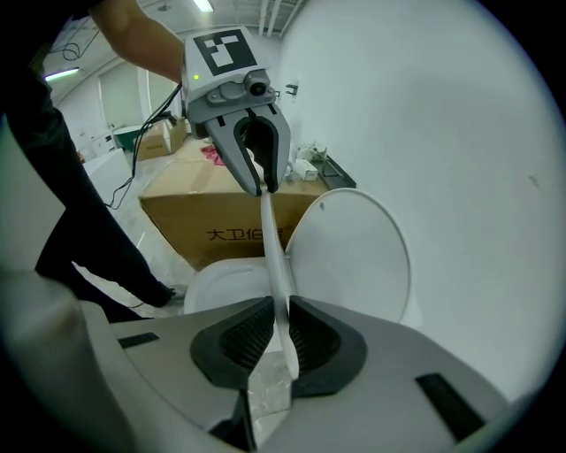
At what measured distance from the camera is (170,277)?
29.48 inches

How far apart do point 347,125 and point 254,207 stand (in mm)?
554

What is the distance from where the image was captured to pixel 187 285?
695 mm

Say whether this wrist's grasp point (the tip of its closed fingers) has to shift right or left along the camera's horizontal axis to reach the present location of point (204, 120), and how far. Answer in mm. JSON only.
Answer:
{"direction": "left", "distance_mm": 73}

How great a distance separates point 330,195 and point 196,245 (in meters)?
0.629

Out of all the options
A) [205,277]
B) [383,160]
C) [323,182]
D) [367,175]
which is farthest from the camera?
[323,182]

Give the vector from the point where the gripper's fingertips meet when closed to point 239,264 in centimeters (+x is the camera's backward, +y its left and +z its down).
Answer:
(-44.9, 18.4, 11.6)

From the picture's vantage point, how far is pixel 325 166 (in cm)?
61.9

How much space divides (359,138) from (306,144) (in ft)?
1.216

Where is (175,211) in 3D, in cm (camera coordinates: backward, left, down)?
(-42.5, 40.8, -5.1)

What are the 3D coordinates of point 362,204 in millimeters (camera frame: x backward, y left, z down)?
(-216, -141, -37)

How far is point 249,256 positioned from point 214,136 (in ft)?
2.175

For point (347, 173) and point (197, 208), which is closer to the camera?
point (197, 208)

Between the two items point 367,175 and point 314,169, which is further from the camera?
point 314,169

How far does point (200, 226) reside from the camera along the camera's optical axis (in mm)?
500

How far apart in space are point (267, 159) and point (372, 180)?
1.361 feet

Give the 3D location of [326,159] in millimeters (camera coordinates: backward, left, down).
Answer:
(-646, -232, -348)

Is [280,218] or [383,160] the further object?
[280,218]

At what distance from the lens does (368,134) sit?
0.388 m

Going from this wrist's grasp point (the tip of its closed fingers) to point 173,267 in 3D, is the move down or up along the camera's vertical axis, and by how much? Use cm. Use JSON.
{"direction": "down", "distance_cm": 25.5}

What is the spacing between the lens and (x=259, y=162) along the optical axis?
19.1 centimetres

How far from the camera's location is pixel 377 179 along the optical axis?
384 mm

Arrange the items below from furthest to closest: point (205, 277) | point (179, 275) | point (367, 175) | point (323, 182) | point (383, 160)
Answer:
point (179, 275), point (323, 182), point (205, 277), point (367, 175), point (383, 160)

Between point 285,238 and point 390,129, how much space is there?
0.601 meters

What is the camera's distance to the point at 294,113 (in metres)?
1.114

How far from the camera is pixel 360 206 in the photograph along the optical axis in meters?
0.220

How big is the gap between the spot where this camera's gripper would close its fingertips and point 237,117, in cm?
17.8
